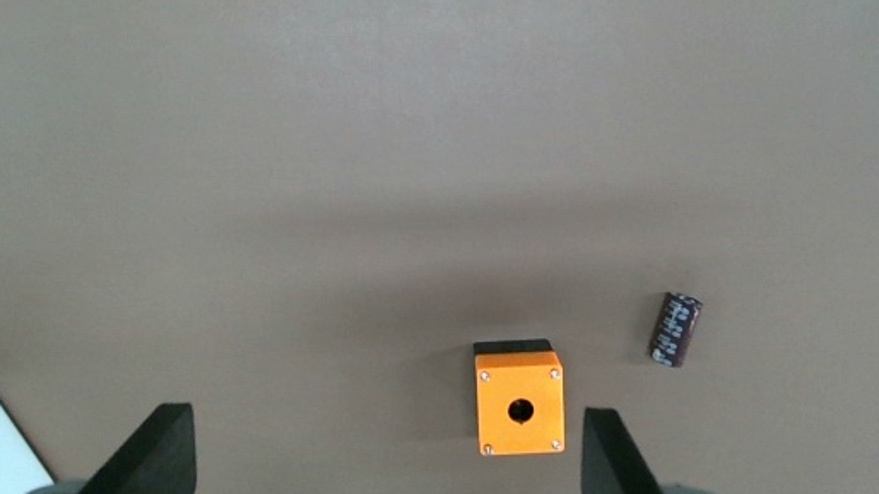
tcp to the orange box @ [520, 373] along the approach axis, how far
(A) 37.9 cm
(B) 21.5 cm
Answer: A
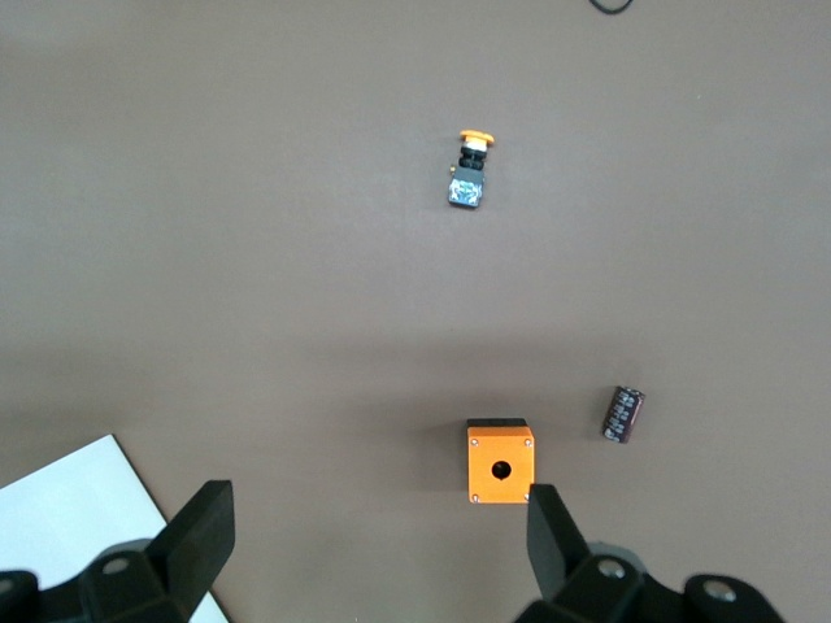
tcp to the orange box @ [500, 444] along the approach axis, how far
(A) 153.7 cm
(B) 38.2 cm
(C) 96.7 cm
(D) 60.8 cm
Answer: B
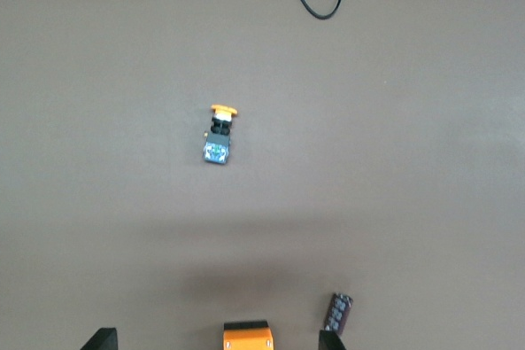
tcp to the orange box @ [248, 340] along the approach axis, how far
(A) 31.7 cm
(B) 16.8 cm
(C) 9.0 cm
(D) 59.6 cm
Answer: A
